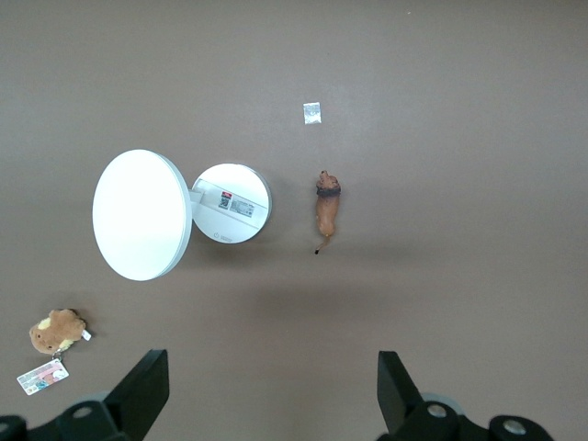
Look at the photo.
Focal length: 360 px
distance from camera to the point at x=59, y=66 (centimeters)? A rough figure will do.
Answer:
54
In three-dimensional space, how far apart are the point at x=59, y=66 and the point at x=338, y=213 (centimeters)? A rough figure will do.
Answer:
48
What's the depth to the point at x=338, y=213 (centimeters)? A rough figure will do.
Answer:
55
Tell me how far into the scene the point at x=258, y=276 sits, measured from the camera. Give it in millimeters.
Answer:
569
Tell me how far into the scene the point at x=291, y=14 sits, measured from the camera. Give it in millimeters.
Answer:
507
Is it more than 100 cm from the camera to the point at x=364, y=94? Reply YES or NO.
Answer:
NO
